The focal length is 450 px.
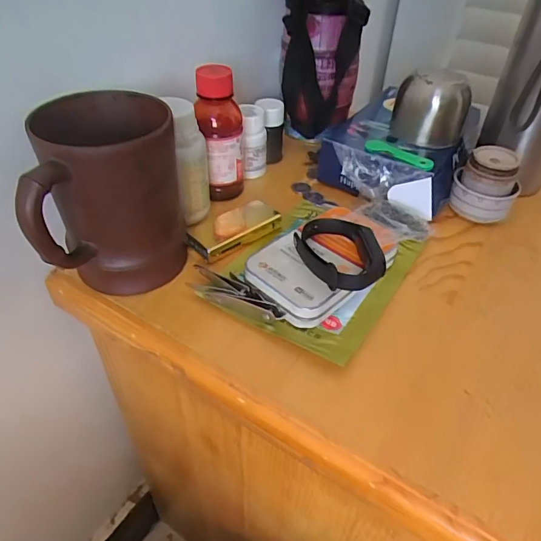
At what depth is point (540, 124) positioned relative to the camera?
0.376 metres

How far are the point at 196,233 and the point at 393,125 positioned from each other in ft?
0.686

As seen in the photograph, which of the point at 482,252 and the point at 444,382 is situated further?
the point at 482,252

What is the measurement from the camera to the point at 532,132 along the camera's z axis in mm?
378

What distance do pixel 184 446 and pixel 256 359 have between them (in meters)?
0.176

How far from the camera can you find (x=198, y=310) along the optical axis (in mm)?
305

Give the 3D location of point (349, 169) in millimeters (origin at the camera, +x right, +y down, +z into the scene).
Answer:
(69, -89, 395)

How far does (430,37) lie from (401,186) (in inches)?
26.64

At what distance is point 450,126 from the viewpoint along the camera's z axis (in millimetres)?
387

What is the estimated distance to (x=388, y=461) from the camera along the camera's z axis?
0.229 m

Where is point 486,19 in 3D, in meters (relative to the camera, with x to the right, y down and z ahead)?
(0.318, -0.370, 0.660)

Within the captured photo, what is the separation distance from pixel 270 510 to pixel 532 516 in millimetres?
211

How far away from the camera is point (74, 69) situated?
2.248 feet

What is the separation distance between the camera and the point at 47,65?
68.3cm

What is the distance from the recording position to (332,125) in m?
0.479

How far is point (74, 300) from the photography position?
315 millimetres

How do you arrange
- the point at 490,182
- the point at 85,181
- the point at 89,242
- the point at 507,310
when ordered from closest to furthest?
the point at 85,181, the point at 89,242, the point at 507,310, the point at 490,182

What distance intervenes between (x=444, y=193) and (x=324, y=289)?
0.184 meters

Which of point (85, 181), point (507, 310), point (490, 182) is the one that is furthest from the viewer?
point (490, 182)

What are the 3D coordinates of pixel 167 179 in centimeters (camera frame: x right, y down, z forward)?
(-6.5, -5.7, 28.1)

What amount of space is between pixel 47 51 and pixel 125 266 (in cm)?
53.8

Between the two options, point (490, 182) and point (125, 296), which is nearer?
point (125, 296)

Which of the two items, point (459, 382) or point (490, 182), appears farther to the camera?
point (490, 182)
